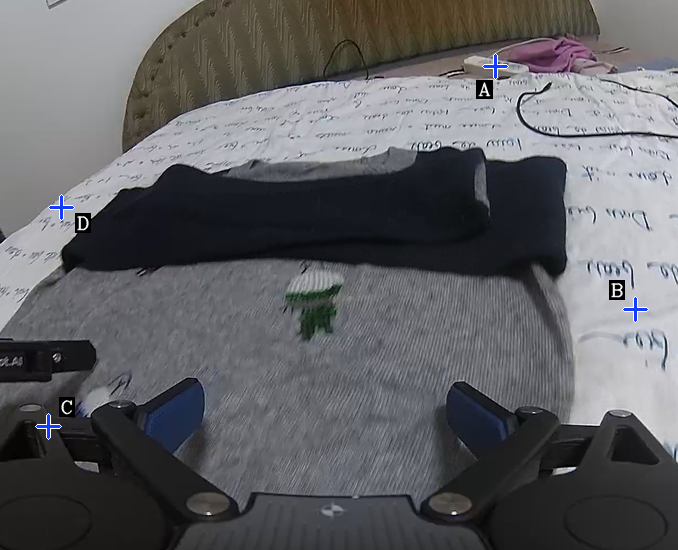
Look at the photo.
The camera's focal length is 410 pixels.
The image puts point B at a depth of 0.182 m.
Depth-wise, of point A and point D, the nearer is point D.
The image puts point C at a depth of 0.067 m.
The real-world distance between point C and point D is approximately 0.583 m.
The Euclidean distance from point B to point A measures 0.850 m.
